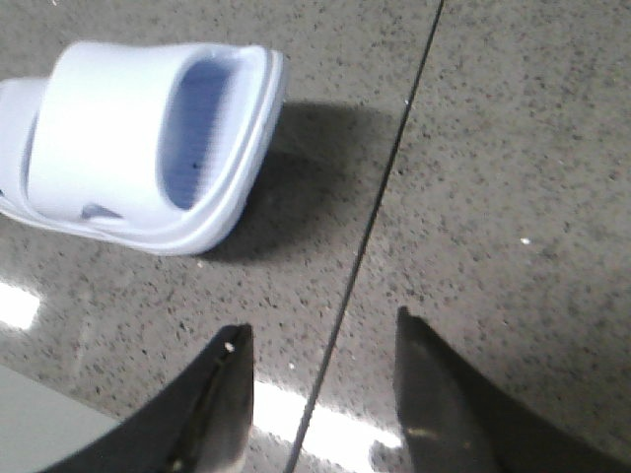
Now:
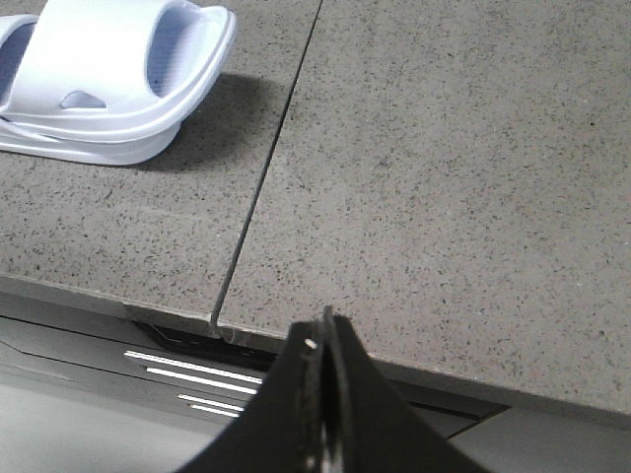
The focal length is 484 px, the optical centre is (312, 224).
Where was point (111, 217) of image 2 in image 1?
[171, 327]
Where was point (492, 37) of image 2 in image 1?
out of view
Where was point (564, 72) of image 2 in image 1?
out of view
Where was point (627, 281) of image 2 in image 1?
out of view
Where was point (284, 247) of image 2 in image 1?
[379, 397]
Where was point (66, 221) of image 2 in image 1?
[126, 329]
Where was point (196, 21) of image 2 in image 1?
[238, 67]
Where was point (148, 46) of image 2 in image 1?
[164, 134]
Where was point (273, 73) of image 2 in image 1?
[377, 95]
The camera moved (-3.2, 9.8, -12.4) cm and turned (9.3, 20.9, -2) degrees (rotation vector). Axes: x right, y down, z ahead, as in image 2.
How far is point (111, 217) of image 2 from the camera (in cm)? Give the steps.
Same point in image 1: (171, 327)
Lens distortion: small
With the camera's turn undone = (171, 327) rotated by (-9.3, -20.9, 2) degrees = (-78, 436)
Parallax in y = 436 - 217 = 219 px
Pixels from centre = 436 - 224 = 212 px
Depth = (focal length * move down - pixels from centre * move ahead) / parallax = (484 * 9.8 - 212 * (-12.4)) / 219 = (4743.2 - (-2628.8)) / 219 = 7372 / 219 = 33.7 cm
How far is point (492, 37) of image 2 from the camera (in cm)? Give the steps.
Same point in image 1: out of view, so can't triangulate
Depth ≈ 42.9 cm
